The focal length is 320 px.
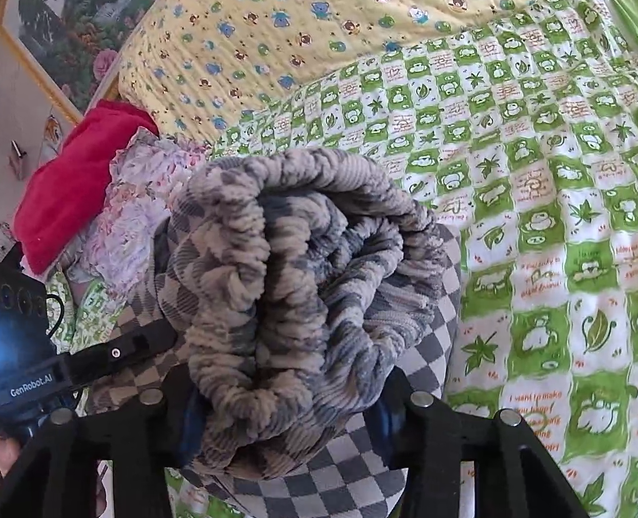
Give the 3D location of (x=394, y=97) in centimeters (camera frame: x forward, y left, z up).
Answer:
(42.2, -11.9, 24.1)

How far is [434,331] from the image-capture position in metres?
0.164

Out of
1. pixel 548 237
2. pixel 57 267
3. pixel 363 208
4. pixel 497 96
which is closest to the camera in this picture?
pixel 363 208

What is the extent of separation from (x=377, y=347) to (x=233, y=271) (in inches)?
1.95

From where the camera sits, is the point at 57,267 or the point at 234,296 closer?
the point at 234,296

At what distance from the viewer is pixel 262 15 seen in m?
0.448

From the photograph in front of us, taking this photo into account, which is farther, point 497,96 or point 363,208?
point 497,96

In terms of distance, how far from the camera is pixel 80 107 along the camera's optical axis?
1084 millimetres

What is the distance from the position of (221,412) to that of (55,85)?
1809 mm

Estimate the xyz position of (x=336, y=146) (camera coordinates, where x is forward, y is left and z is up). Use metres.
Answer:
(0.461, -0.029, 0.170)

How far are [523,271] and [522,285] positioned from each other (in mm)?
11

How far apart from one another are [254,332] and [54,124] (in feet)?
6.783

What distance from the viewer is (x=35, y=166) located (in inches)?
66.29

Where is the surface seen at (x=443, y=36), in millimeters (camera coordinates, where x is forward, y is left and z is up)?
(401, -220, 366)

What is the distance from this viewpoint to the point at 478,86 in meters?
0.352

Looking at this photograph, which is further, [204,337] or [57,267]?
[57,267]

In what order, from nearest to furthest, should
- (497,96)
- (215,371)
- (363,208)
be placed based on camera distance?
(215,371) < (363,208) < (497,96)

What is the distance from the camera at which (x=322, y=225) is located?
9.4 centimetres

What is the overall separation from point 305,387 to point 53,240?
0.760m

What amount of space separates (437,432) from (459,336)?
14.0cm

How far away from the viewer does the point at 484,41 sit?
13.59 inches

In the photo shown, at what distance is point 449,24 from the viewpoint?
0.383 metres

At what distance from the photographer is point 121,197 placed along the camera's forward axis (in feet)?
2.076
